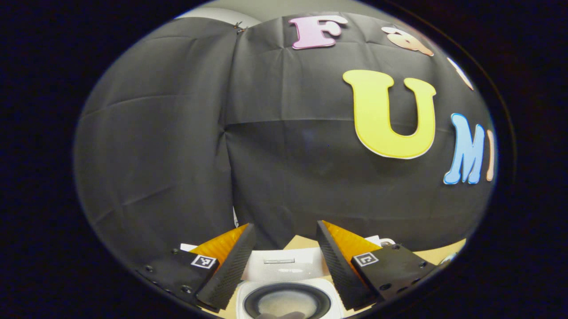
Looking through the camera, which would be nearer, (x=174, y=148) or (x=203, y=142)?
(x=174, y=148)

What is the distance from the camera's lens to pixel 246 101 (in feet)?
1.74

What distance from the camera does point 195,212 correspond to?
1.611 ft

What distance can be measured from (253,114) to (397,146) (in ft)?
1.78

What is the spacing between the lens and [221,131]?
574mm

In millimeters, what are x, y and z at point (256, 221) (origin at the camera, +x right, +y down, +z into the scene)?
(-141, 352, 655)

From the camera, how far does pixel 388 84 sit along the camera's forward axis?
29.3 cm

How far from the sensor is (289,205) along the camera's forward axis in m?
0.55

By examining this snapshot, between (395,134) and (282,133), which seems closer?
(395,134)

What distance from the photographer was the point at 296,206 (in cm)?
54.1

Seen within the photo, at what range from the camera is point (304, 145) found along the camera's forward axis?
479mm

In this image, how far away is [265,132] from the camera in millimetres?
530

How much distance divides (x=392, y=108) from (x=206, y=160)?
2.384 ft

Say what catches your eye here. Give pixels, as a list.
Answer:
- lid (284,266)
- dark inner pot (286,303)

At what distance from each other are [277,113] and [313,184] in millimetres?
322

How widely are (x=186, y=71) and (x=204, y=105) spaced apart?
0.692ft

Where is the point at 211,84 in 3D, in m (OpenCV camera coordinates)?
(-0.318, -0.387, 0.479)

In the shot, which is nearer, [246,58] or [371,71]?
[371,71]
